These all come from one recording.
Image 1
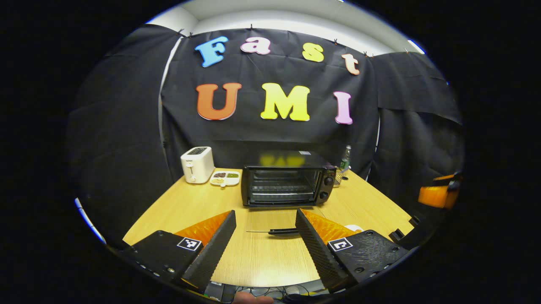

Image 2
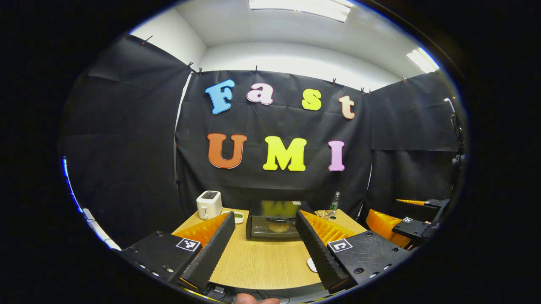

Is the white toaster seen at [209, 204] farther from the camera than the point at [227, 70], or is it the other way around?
The point at [227, 70], it's more distant.
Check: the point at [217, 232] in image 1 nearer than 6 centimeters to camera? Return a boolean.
false
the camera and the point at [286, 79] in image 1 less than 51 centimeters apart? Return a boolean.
false
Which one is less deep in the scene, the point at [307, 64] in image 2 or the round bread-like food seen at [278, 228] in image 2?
The round bread-like food seen at [278, 228] in image 2 is closer.
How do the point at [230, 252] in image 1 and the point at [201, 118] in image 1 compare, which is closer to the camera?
That would be the point at [230, 252] in image 1.
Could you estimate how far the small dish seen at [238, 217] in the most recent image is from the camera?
Close to 76.1 centimeters.
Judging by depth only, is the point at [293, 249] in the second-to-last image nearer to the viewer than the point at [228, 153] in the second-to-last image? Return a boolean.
true
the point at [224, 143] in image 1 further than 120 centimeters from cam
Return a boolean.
false
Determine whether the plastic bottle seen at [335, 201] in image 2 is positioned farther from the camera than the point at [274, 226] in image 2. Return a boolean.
true
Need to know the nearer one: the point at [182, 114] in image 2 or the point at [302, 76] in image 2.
It looks like the point at [182, 114] in image 2 is nearer.
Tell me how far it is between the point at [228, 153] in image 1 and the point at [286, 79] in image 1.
~70.2 centimeters
